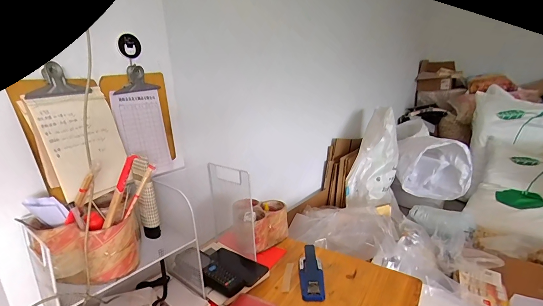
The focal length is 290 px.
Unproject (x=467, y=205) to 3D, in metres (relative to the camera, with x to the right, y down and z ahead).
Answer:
(1.136, 0.303, 1.694)

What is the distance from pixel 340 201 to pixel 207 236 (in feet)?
3.248

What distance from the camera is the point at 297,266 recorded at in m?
0.695

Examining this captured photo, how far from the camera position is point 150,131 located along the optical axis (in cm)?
64.3

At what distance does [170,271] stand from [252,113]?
137.8cm

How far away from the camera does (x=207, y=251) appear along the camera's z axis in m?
0.772

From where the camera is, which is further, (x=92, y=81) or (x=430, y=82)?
(x=430, y=82)

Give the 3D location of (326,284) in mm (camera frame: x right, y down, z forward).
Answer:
(121, 290, 645)

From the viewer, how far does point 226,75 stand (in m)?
1.786

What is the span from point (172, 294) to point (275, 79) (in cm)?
125.8

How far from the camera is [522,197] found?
1.509 metres

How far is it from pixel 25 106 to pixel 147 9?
1.120 feet

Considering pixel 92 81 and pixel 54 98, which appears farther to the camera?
pixel 92 81

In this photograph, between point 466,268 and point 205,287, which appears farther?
point 466,268

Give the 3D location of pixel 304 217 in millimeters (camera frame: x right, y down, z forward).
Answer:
(157, 307, 1388)

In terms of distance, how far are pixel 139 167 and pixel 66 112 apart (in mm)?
150

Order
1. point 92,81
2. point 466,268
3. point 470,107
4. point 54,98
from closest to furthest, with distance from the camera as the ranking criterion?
point 54,98 < point 92,81 < point 466,268 < point 470,107

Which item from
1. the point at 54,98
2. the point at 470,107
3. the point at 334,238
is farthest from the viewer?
the point at 470,107

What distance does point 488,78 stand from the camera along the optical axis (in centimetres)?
206.0

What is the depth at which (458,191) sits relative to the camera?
1.656 m

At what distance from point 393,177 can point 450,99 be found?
104.7cm

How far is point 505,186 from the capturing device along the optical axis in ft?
5.214

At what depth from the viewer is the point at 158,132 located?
2.160 ft
